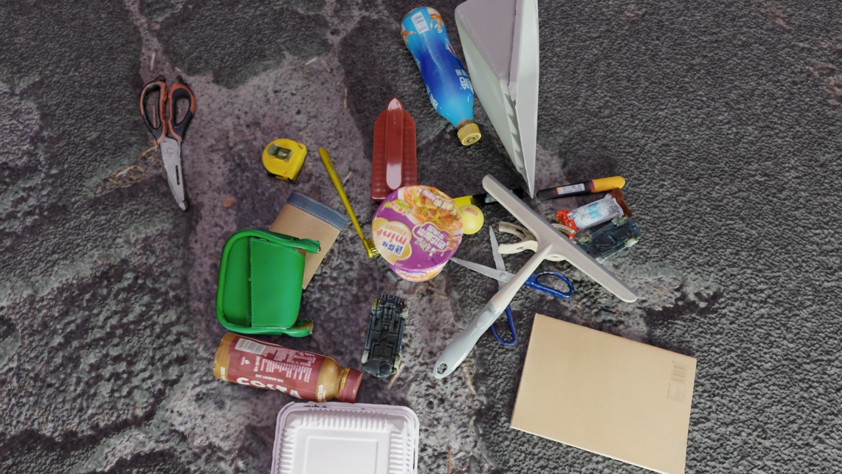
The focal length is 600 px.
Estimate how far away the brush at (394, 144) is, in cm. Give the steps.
Edge pixels: (393, 97), (393, 191)
Actual size parallel to the image plane ~ 12.8 cm
Size in pixels = 191 - 97 = 94 px
Distance = focal length * actual size / size in pixels = 600 * 12.8 / 94 = 81.7 cm
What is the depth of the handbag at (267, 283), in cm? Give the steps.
Edge pixels: (266, 230), (266, 334)
Actual size parallel to the image plane ~ 13.0 cm
Size in pixels = 334 - 230 = 104 px
Distance = focal length * actual size / size in pixels = 600 * 13.0 / 104 = 75.0 cm
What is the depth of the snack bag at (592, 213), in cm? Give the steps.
Edge pixels: (556, 222), (623, 196)
Actual size parallel to the image plane ~ 9.7 cm
Size in pixels = sqrt((623 - 556)**2 + (222 - 196)**2) = 72 px
Distance = focal length * actual size / size in pixels = 600 * 9.7 / 72 = 80.8 cm
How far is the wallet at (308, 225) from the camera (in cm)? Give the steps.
Edge pixels: (345, 216), (302, 286)
Actual size parallel to the image plane ~ 10.9 cm
Size in pixels = sqrt((345 - 302)**2 + (286 - 216)**2) = 82 px
Distance = focal length * actual size / size in pixels = 600 * 10.9 / 82 = 79.8 cm
